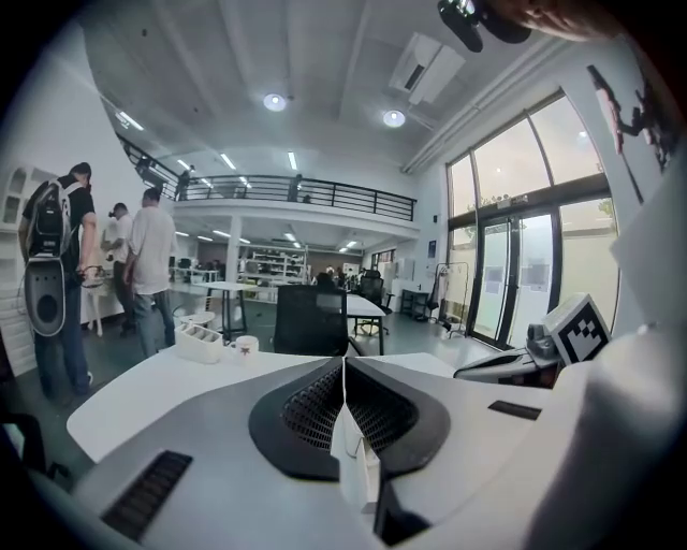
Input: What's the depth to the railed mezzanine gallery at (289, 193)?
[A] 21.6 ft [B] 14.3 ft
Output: B
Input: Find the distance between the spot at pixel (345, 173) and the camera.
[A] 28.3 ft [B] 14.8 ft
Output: B
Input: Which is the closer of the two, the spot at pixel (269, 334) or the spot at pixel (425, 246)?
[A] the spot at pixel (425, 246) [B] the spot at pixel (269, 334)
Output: B
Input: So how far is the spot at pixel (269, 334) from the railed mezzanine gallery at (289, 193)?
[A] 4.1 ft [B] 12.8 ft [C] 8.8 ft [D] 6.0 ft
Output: B
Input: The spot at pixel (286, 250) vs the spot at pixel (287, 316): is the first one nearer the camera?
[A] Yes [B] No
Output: B
